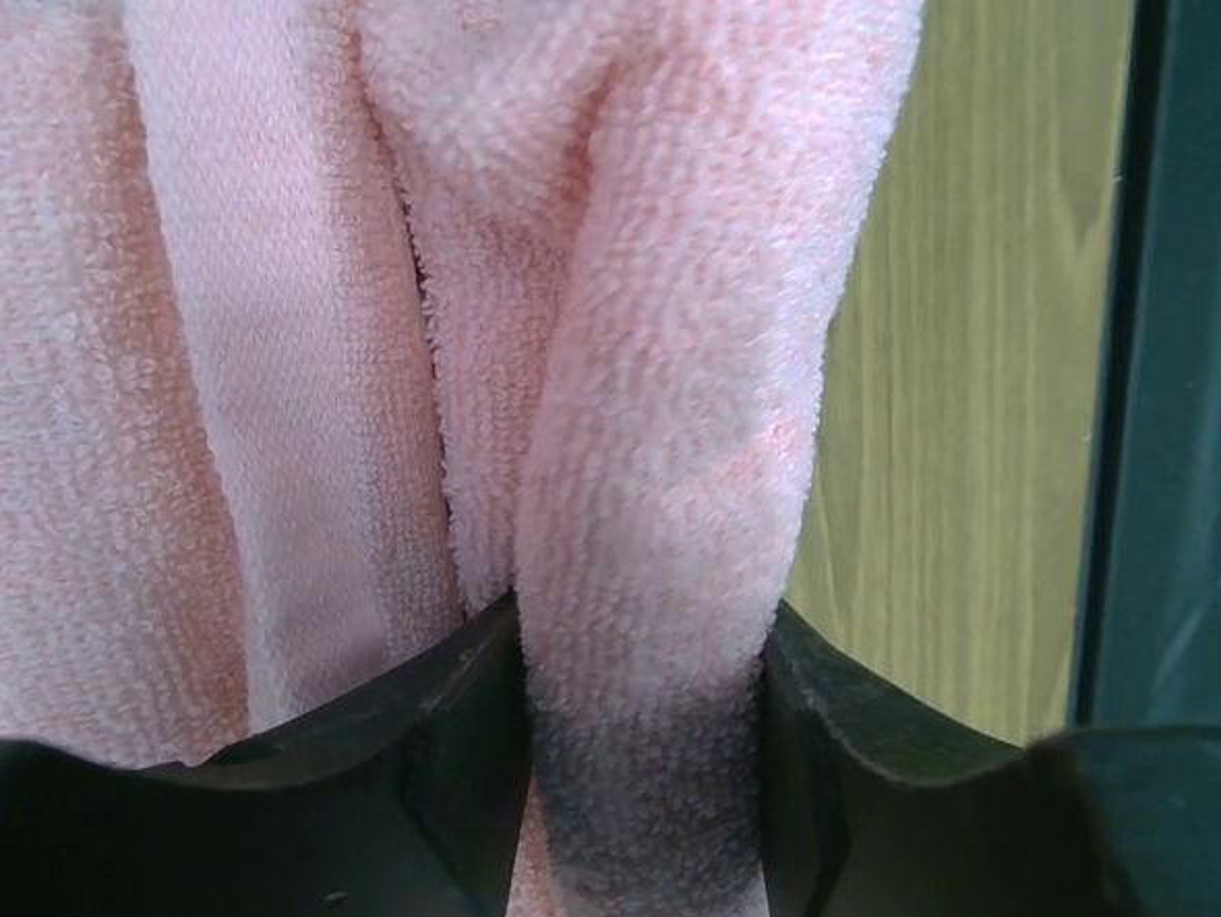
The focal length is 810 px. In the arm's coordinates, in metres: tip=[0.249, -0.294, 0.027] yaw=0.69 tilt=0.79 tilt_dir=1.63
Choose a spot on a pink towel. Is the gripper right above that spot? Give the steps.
Pink towel: at (282, 460)
Spot straight below the gripper: (585, 562)
Error right in the image ≈ -0.056 m
Error up in the image ≈ 0.033 m
Image right, in the arm's axes = (cos(yaw), sin(yaw)) = (cos(0.69), sin(0.69)) = (0.771, 0.637)
Image up, in the arm's axes = (-sin(yaw), cos(yaw)) = (-0.637, 0.771)
Move = error right × image right + error up × image up = -0.056 × (0.771, 0.637) + 0.033 × (-0.637, 0.771) = (-0.064, -0.010) m
Target = tip + move = (0.249, -0.294) + (-0.064, -0.010) = (0.185, -0.304) m
Distance to move = √((-0.064)² + (-0.010)²) = 0.065 m
Lined up (within 0.02 m)? 0.065 ≥ 0.02, so no
